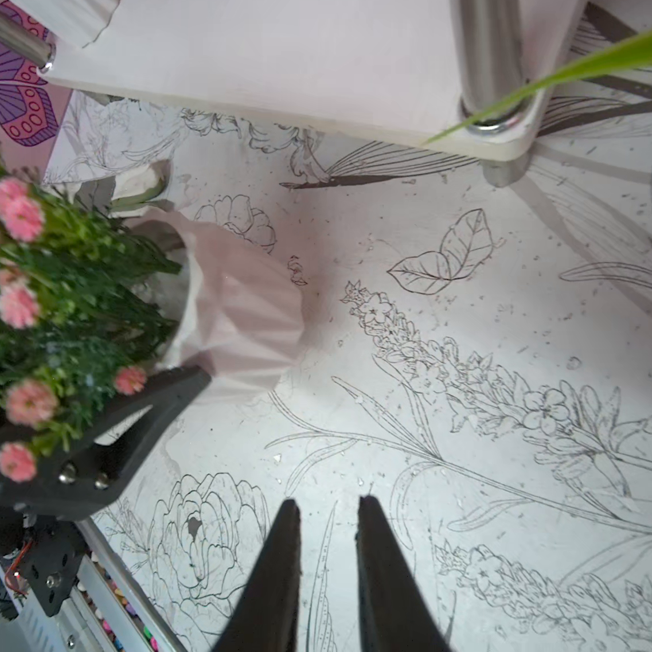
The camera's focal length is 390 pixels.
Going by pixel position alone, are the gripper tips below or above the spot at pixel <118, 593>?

above

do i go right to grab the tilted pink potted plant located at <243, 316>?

no

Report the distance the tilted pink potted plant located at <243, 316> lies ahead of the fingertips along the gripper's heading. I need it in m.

approx. 0.101 m

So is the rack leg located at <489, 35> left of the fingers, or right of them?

right

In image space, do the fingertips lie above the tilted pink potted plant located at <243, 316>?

no

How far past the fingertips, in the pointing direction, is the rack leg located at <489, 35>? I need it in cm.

approx. 9.1 cm

